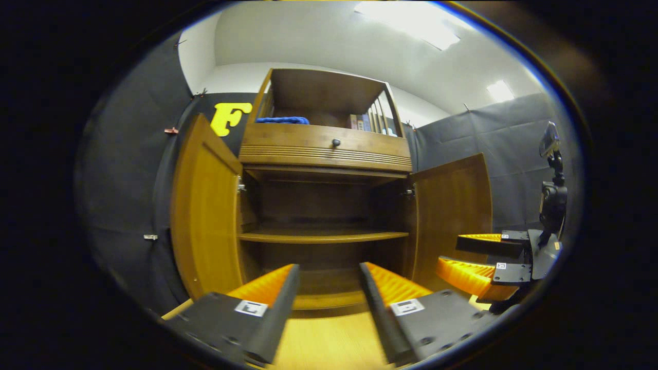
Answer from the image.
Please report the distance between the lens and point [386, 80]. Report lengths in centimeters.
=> 167.9 cm
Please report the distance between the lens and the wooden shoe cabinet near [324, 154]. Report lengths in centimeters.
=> 47.7 cm
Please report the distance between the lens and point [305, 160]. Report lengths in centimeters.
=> 46.3 cm
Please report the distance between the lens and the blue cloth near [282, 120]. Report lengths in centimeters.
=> 52.3 cm
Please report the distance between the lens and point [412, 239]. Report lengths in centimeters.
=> 47.6 cm
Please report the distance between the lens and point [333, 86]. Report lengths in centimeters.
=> 71.9 cm
